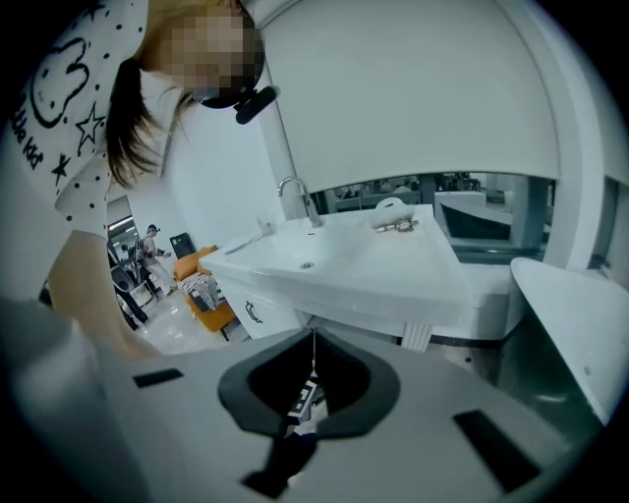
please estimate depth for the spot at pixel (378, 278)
roughly 256 millimeters
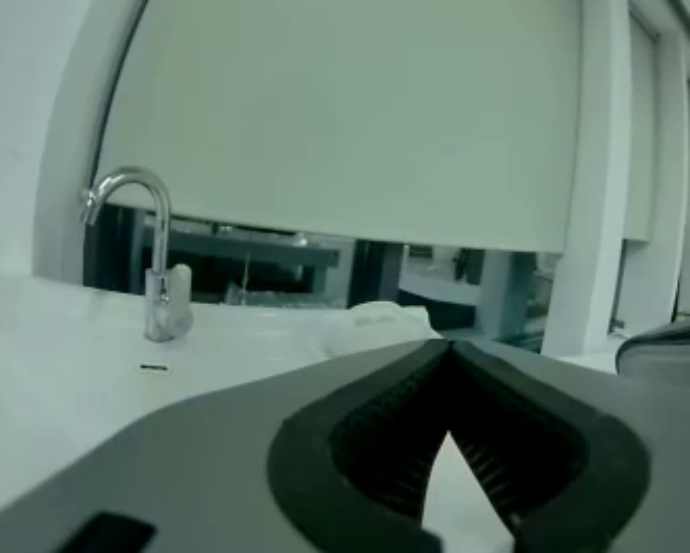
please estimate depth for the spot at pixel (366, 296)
roughly 1025 millimeters
